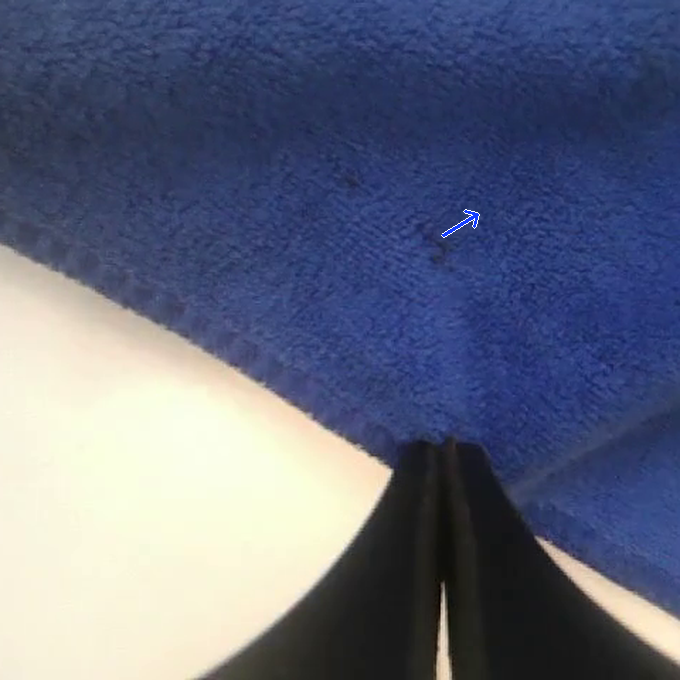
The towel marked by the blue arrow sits 5.0 cm from the gripper's fingertips.
